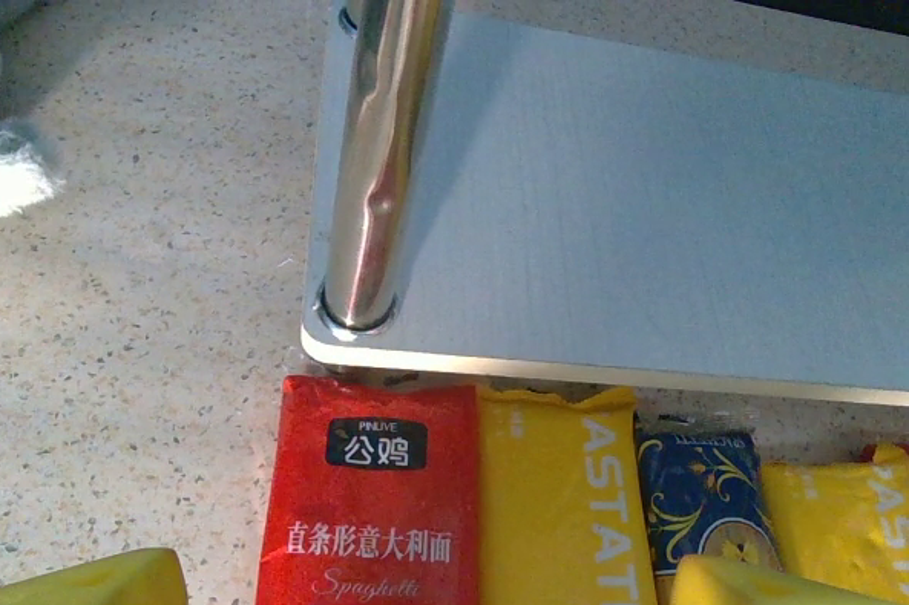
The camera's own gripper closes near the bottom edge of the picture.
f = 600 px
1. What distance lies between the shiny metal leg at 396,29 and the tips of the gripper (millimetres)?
about 114 mm
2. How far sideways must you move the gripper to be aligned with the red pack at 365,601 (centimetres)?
2.2 cm to the left
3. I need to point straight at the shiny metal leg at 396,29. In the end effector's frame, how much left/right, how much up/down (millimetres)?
8 mm to the left and 80 mm up
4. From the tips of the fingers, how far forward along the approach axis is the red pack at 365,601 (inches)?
about 3.3 in
